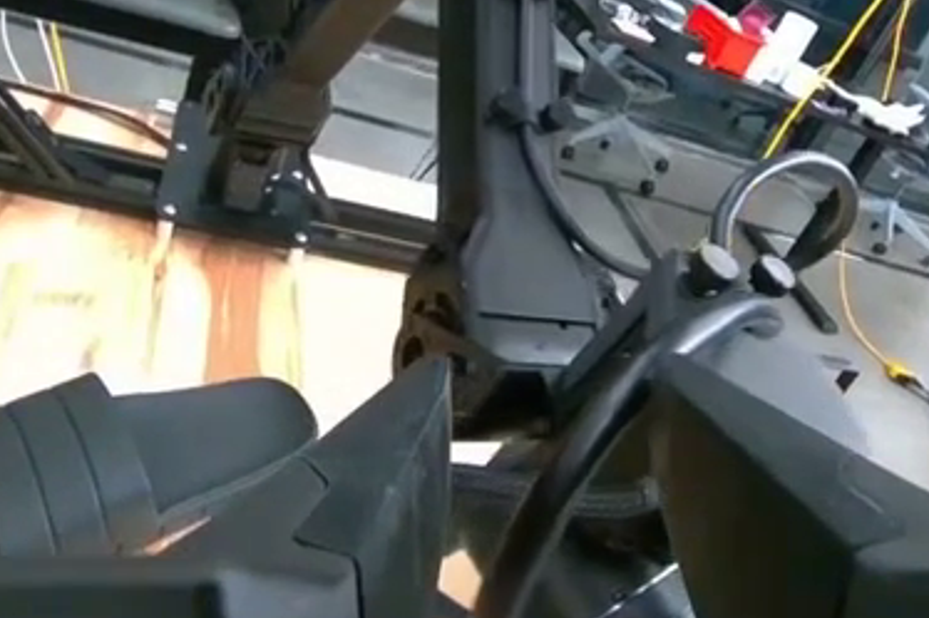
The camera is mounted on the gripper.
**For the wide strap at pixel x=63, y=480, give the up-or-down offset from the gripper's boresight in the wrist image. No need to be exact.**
179mm down

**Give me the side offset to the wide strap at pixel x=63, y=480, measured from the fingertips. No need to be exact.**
211mm to the left

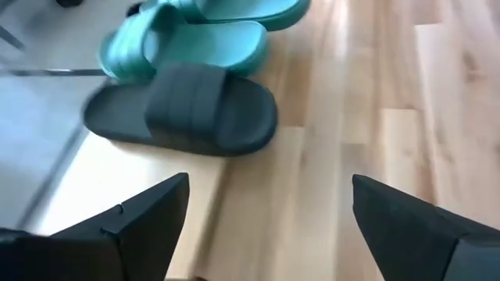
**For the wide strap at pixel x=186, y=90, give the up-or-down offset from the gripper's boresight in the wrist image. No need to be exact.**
20mm up

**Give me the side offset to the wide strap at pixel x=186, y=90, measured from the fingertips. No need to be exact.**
73mm to the left

